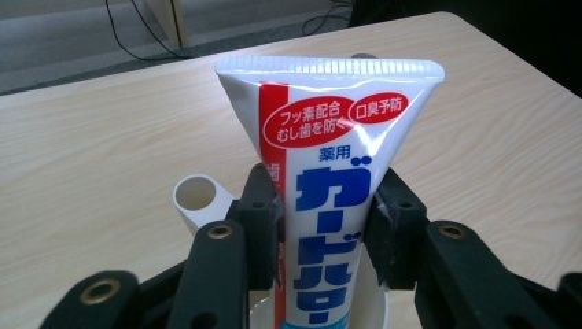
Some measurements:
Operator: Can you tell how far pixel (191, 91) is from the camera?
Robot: 330 mm
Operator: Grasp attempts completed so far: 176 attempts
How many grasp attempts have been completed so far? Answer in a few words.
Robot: 176 attempts
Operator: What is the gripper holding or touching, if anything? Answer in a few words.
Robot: A toothpaste tube
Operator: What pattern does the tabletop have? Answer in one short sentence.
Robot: The tabletop has a light wood-grain pattern.
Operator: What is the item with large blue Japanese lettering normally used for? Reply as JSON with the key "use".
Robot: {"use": "cleaning teeth"}
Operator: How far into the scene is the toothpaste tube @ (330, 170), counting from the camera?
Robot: 79 mm
